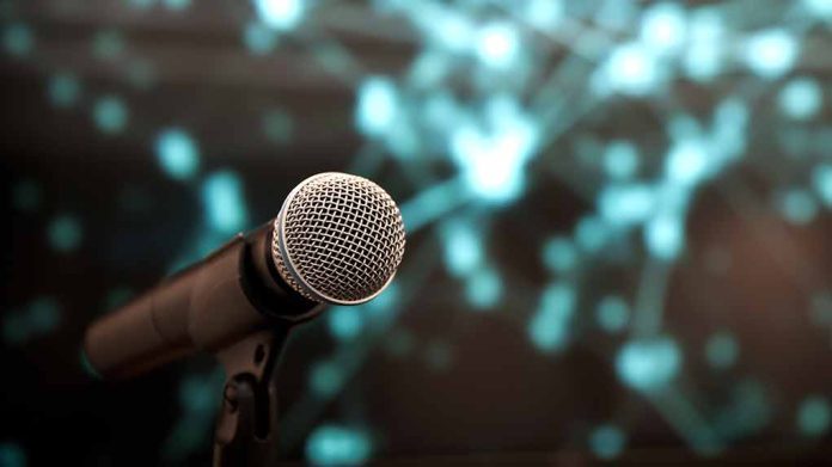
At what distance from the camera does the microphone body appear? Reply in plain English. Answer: I'd say 0.557 m.
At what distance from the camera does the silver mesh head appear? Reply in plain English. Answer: I'd say 0.497 m.
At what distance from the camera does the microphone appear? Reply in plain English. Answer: I'd say 0.528 m.
